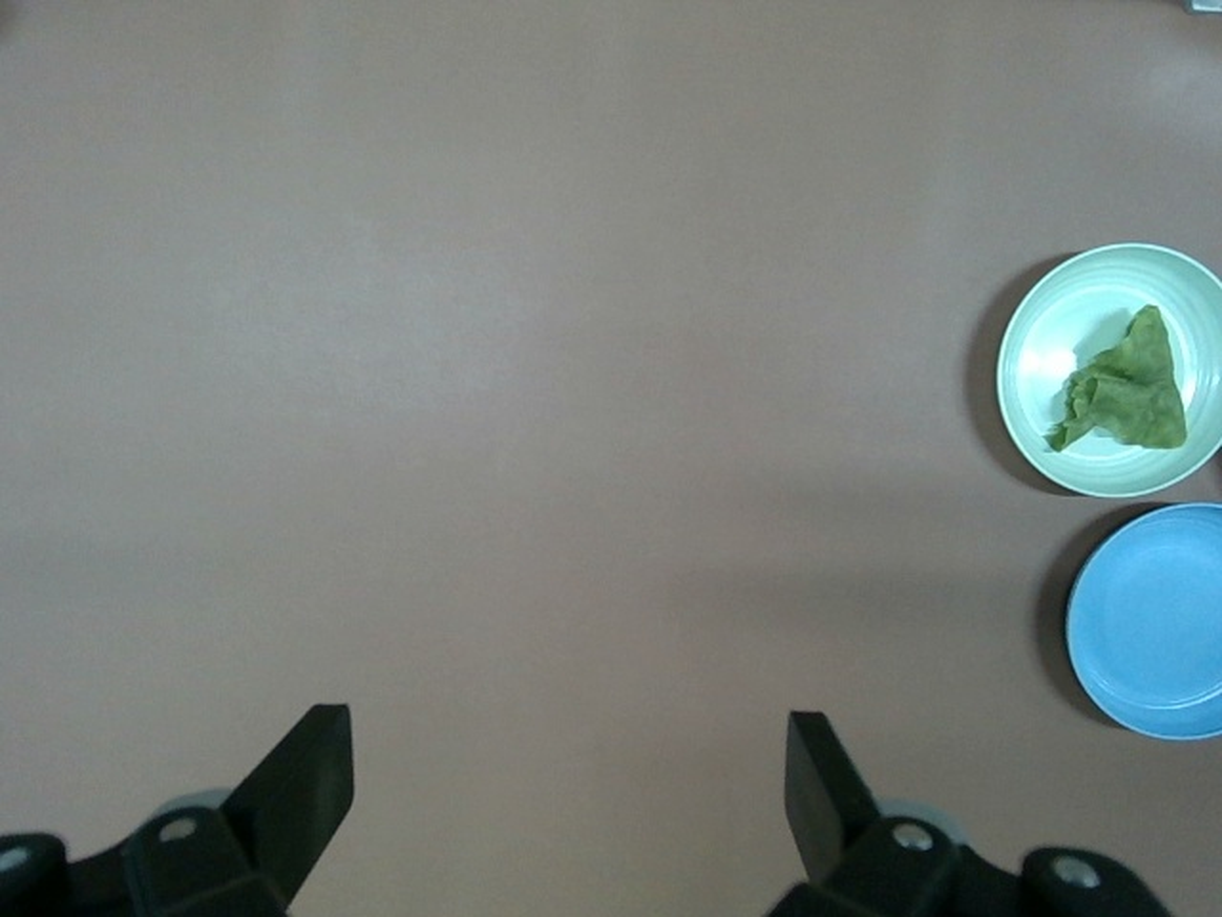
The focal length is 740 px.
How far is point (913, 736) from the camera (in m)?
0.63
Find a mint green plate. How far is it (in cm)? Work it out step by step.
Pixel: (1075, 314)
Endpoints: (1109, 247), (1109, 495)
Apparent size = 495 - 247 = 248 px
Physical size ≈ 19.6 cm
Depth = focal length * physical size / apparent size = 740 * 19.6 / 248 = 58.5 cm
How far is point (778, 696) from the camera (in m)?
0.62
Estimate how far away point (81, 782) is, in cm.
63.4
